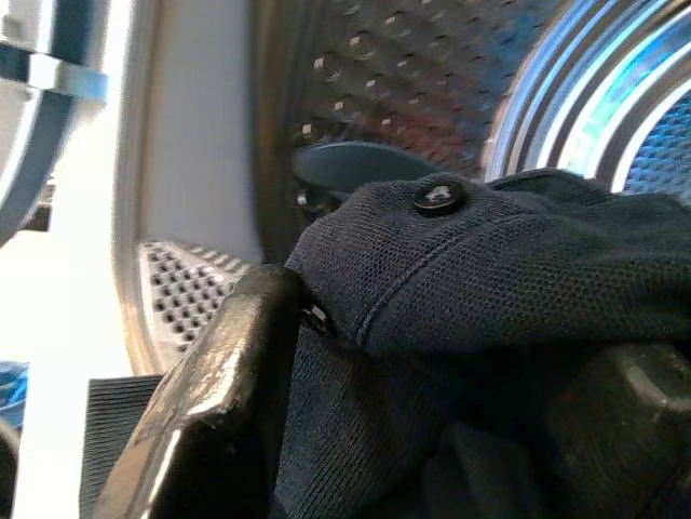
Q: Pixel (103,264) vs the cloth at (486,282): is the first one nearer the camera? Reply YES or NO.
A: NO.
